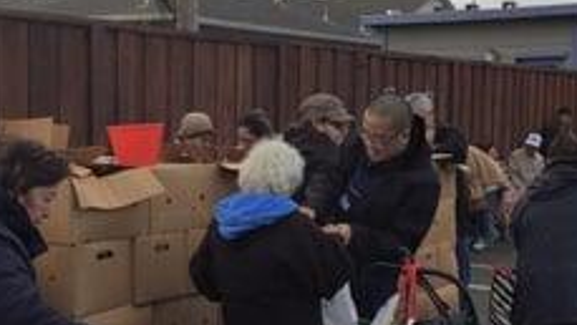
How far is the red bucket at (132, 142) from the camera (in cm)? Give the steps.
Endpoints: (108, 144), (164, 144)
True span ≈ 27.6 cm
Span in the image = 164 − 108 = 56 px
Focal length ≈ 1120 px
Depth = focal length × true span ÷ span in the image = 1120 × 27.6 ÷ 56 = 552.0 cm
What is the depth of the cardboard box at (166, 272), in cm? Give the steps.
Endpoints: (166, 232), (166, 300)
True span ≈ 31.6 cm
Span in the image = 300 − 232 = 68 px
Depth = focal length × true span ÷ span in the image = 1120 × 31.6 ÷ 68 = 520.5 cm
